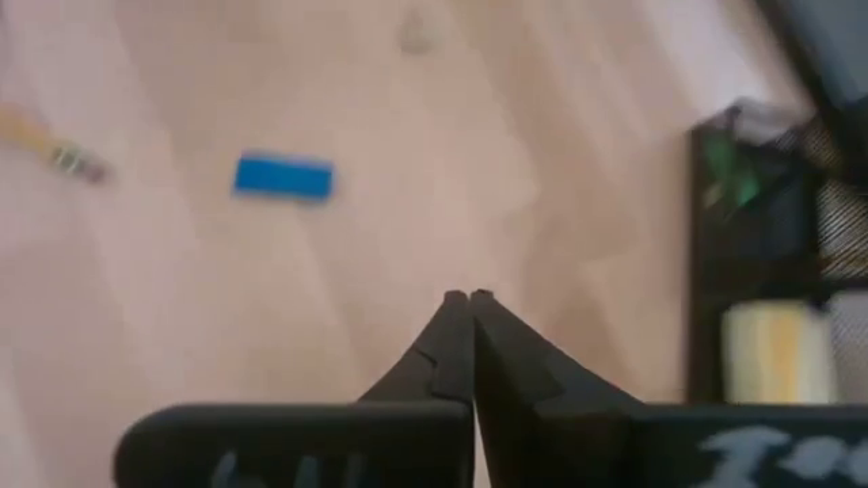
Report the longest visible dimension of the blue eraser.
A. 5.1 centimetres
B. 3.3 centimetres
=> A
